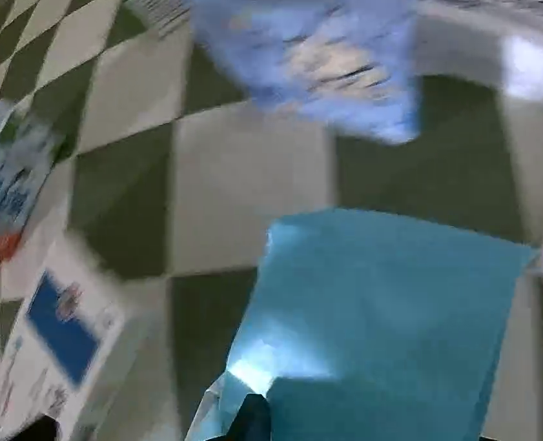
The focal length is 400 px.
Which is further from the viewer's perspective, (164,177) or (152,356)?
(164,177)

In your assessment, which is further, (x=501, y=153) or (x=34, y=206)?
(x=34, y=206)

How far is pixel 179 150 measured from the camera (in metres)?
0.187

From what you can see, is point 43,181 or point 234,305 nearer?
point 234,305

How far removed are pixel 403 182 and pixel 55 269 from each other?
0.165 meters

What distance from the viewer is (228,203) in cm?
17.0

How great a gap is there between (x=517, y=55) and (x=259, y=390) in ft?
0.491

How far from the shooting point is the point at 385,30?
10.4 cm

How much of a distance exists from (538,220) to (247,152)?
0.122m

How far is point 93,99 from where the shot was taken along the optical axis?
225 mm

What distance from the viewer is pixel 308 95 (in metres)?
0.148

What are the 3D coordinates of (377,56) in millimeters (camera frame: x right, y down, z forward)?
(30, -52, 113)

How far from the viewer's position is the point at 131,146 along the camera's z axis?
20.0 centimetres

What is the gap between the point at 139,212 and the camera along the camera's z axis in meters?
0.186

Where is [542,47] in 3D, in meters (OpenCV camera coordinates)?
(0.092, -0.070, 0.112)

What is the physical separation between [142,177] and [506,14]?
17.4 cm

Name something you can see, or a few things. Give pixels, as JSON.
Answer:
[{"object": "teal rice bag", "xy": [375, 329]}]

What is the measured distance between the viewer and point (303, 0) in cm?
10.8
